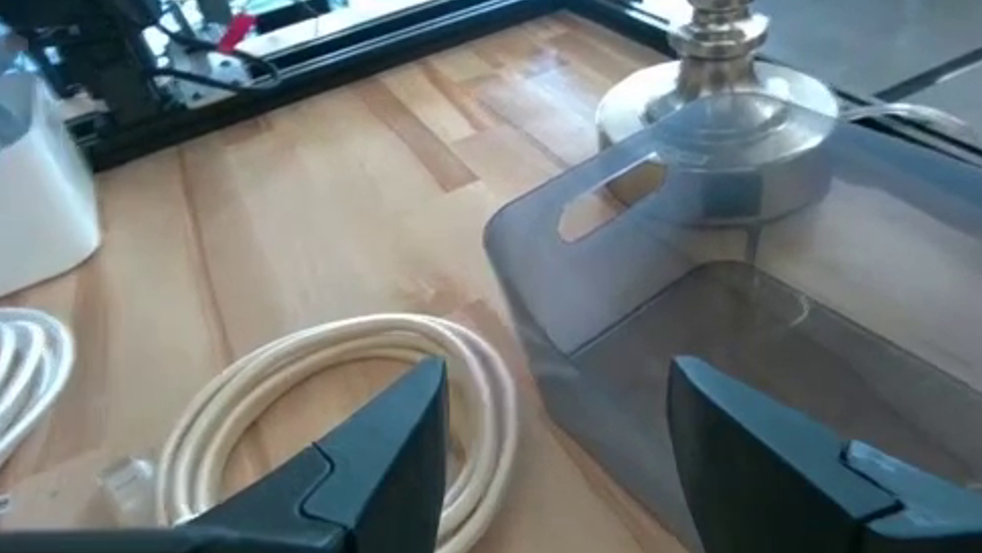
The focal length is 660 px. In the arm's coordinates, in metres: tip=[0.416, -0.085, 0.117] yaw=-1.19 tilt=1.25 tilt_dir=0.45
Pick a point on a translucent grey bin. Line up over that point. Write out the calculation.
Translucent grey bin: pixel (940, 314)
Spot straight below the gripper: below the picture
Error right in the picture ≈ 0.147 m
Error up in the picture ≈ 0.133 m
Picture right, in the arm's axes = (cos(yaw), sin(yaw)) = (cos(-1.19), sin(-1.19)) = (0.372, -0.928)
Picture up, in the arm's axes = (-sin(yaw), cos(yaw)) = (0.928, 0.372)
Move = error right × picture right + error up × picture up = 0.147 × (0.372, -0.928) + 0.133 × (0.928, 0.372) = (0.178, -0.087) m
Target = tip + move = (0.416, -0.085) + (0.178, -0.087) = (0.594, -0.172) m
Distance to move = √(0.178² + (-0.087)²) = 0.198 m
Lined up already (within 0.02 m)? 0.198 ≥ 0.02, so no
